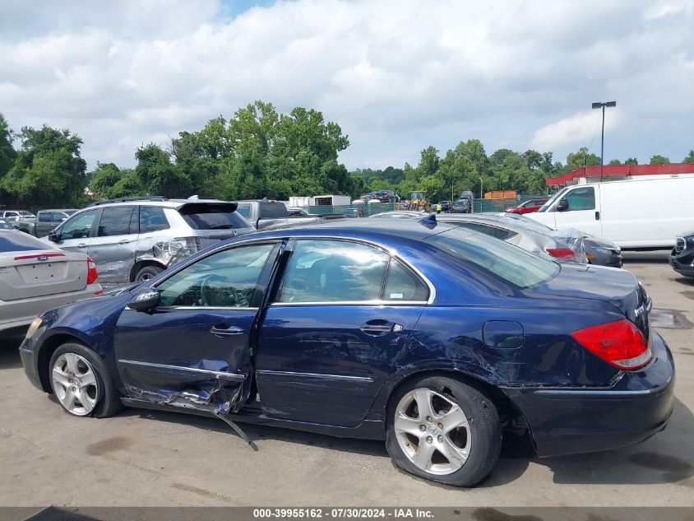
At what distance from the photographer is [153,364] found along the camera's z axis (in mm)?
4325

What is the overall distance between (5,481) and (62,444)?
1.81 feet

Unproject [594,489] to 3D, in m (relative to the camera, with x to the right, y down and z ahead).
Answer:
(1.45, 1.34, 3.36)

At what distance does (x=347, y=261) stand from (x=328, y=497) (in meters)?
1.47

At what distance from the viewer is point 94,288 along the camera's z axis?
281 inches

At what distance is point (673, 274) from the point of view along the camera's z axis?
11948mm

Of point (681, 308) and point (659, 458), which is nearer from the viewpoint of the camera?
point (659, 458)

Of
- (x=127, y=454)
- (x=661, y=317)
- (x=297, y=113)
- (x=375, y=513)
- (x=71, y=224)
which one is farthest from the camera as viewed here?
(x=297, y=113)

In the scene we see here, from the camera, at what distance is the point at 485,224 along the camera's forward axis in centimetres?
848

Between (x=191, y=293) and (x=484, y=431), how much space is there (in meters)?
2.34

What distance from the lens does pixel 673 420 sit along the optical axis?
13.9 ft

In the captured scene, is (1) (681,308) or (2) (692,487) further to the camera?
(1) (681,308)

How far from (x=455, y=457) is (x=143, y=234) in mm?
7253

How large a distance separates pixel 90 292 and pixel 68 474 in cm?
368

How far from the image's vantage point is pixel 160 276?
4524 mm

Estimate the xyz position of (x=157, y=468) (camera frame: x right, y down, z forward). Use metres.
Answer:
(-1.27, 1.39, 3.83)

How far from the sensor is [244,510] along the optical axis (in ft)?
10.8

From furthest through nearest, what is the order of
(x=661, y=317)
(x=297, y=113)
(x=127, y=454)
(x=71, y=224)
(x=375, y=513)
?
(x=297, y=113) → (x=71, y=224) → (x=661, y=317) → (x=127, y=454) → (x=375, y=513)

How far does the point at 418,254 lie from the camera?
12.0ft

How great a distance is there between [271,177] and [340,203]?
1091 centimetres

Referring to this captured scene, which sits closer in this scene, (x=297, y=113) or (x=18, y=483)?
(x=18, y=483)

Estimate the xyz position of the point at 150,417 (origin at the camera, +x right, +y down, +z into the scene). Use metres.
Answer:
(-1.62, 1.29, 4.71)

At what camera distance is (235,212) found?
9.95 m
